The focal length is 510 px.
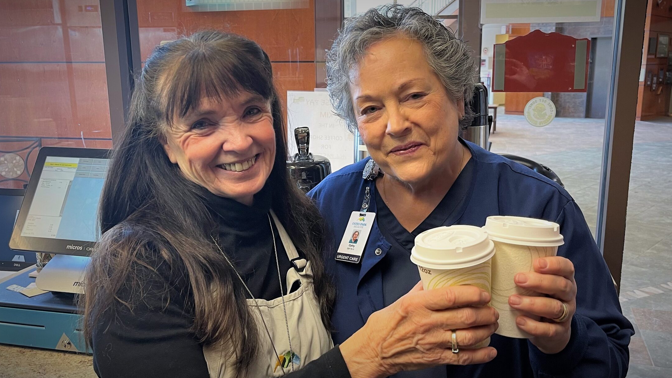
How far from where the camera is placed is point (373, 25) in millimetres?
1433

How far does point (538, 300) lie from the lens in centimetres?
92

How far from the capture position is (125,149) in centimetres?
125

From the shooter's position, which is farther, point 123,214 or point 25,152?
point 25,152

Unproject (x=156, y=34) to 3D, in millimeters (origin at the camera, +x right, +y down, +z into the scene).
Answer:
(-1138, -981, 3267)

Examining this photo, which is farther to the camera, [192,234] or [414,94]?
[414,94]

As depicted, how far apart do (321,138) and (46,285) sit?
1728mm

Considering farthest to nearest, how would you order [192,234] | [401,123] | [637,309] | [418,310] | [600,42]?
1. [637,309]
2. [600,42]
3. [401,123]
4. [192,234]
5. [418,310]

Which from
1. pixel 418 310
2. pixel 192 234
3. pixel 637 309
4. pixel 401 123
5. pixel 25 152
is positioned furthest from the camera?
pixel 637 309

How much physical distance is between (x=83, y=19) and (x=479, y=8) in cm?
228

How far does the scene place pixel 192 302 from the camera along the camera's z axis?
1.09 m

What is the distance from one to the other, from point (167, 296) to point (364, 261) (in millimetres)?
545

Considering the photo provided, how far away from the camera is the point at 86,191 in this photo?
2.10 m

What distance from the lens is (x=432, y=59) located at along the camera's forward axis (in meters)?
1.39

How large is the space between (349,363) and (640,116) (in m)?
15.3

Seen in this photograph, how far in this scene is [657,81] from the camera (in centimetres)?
1387

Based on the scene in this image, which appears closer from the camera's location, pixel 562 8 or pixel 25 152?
pixel 562 8

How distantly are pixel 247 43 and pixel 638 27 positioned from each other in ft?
5.82

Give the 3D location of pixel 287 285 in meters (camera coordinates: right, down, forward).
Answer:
(-0.12, 0.25, 1.31)

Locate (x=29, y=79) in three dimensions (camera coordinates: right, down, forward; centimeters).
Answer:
(-189, -67, 320)

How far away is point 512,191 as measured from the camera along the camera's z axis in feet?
4.52

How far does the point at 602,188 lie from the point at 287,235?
68.5 inches

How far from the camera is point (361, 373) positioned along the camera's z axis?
0.99 meters
